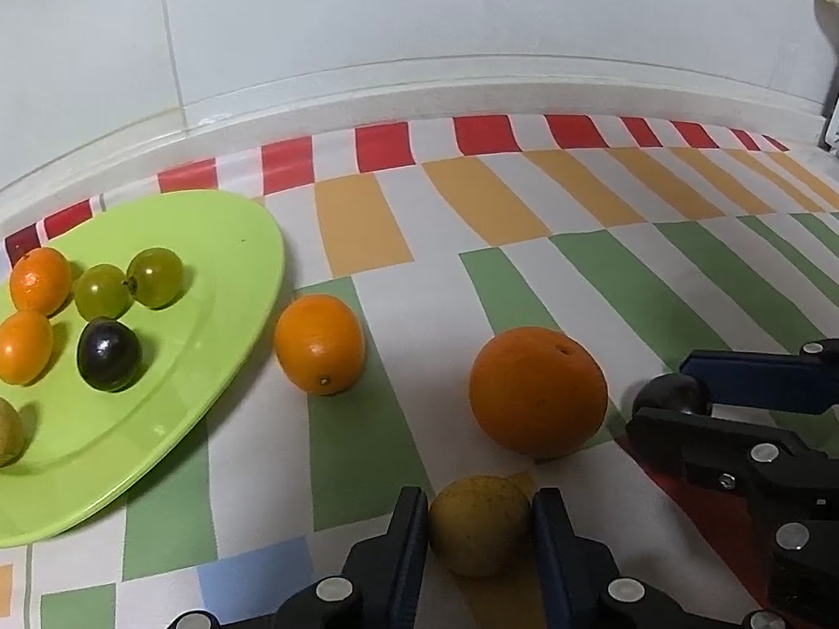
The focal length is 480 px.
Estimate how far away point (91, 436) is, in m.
0.13
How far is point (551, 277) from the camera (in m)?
0.21
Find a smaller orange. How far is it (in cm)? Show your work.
Position in the image: (320, 344)
Edge pixels: (277, 358), (363, 329)
Apparent size = sqrt((363 - 277)**2 + (358 - 329)**2) = 91 px
Physical size ~ 3.0 cm
Distance = focal length * physical size / apparent size = 480 * 3.0 / 91 = 15.8 cm
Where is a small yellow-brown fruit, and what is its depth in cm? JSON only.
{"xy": [480, 533], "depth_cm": 10.7}
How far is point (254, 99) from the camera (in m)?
0.25
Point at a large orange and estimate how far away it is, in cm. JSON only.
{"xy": [536, 392], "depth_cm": 12.7}
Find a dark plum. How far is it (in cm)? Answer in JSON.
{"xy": [674, 394], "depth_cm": 13.9}
